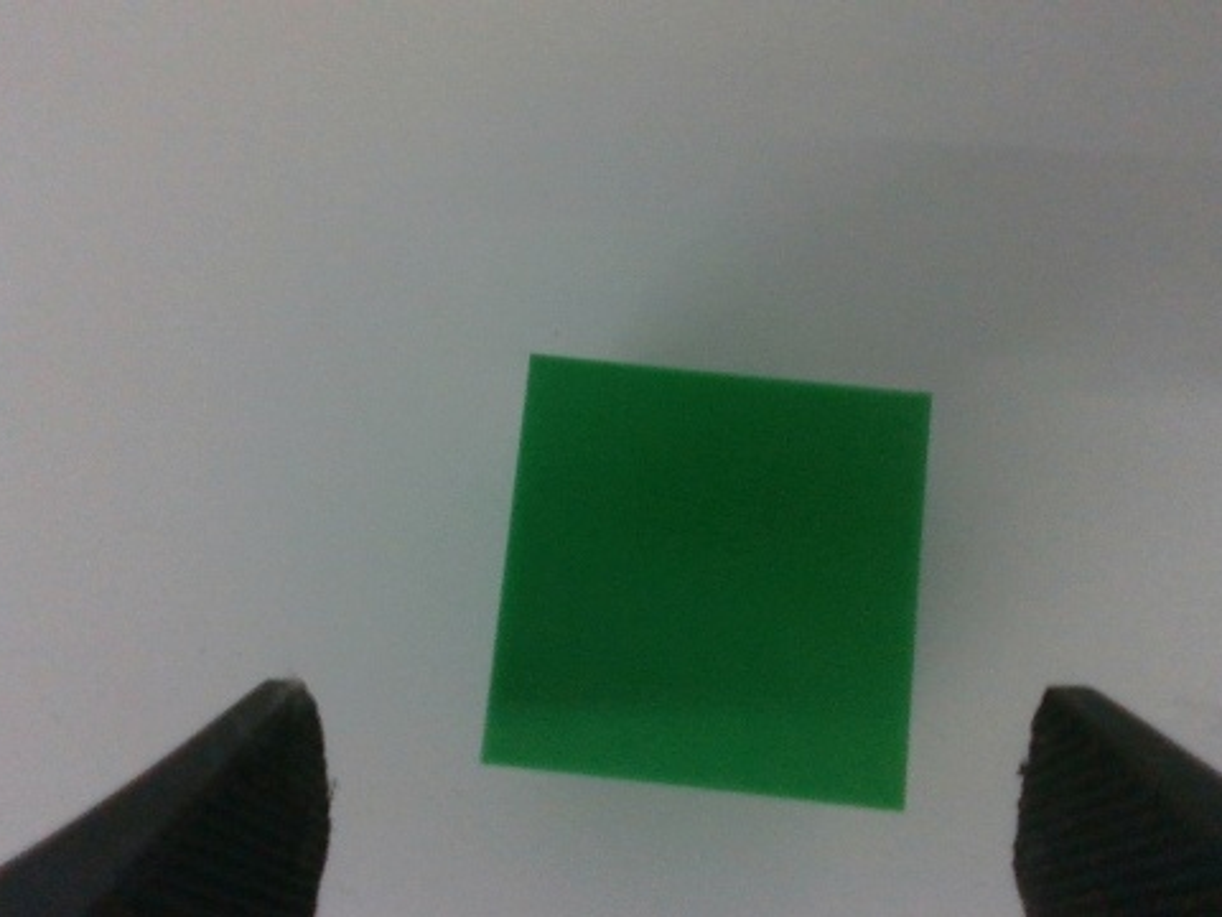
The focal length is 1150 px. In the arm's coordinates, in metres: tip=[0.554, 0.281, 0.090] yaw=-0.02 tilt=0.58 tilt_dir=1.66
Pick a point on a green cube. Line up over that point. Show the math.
Green cube: at (709, 610)
Where the gripper would land: (678, 758)
Error right in the image ≈ 0.004 m
Error up in the image ≈ 0.017 m
Image right, in the arm's axes = (cos(yaw), sin(yaw)) = (cos(-0.02), sin(-0.02)) = (1.000, -0.020)
Image up, in the arm's axes = (-sin(yaw), cos(yaw)) = (0.020, 1.000)
Move = error right * image right + error up * image up = 0.004 * (1.000, -0.020) + 0.017 * (0.020, 1.000) = (0.004, 0.017) m
Goal = tip + move = (0.554, 0.281) + (0.004, 0.017) = (0.558, 0.298) m
Distance to move = sqrt(0.004^2 + 0.017^2) = 0.017 m
Lined up already (within 0.02 m)? 0.017 < 0.02, so yes
